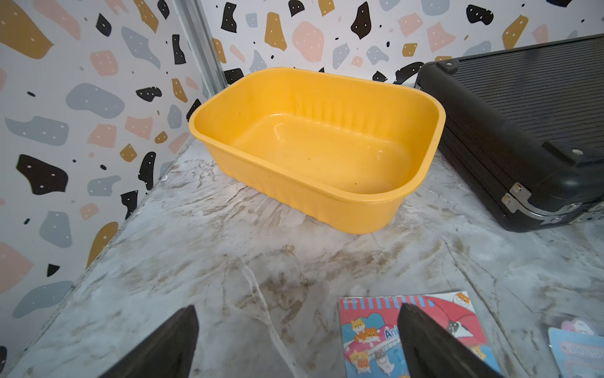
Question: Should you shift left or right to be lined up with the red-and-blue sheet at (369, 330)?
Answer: Right

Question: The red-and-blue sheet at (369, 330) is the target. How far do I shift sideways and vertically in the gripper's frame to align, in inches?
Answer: 2.0 inches right / 2.4 inches down

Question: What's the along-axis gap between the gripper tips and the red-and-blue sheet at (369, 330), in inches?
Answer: 1.3 inches

